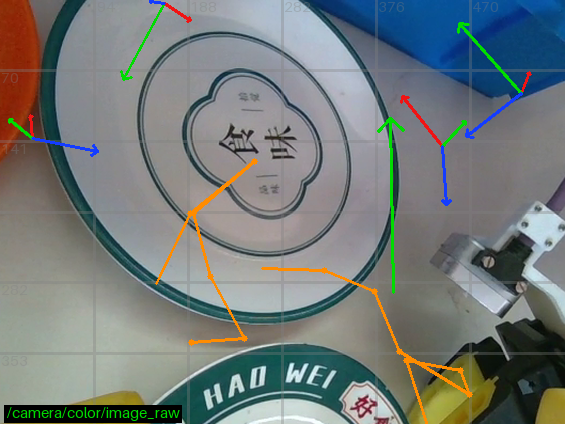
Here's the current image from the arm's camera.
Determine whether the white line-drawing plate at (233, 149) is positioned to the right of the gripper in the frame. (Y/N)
N
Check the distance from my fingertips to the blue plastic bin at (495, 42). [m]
0.284
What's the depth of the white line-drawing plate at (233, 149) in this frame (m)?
0.206
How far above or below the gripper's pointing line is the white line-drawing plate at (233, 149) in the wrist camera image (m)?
0.030 up
